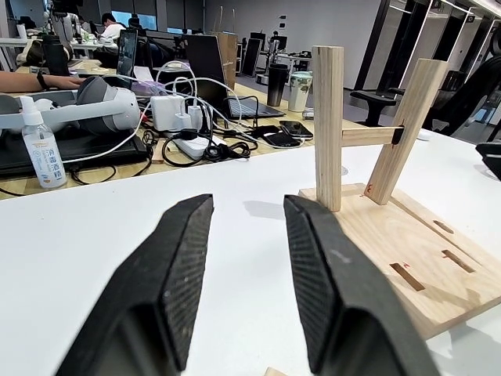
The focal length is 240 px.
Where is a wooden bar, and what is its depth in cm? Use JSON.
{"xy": [327, 58], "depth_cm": 26.4}
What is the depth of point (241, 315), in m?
0.230
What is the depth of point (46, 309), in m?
0.217
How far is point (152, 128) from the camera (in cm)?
63.4
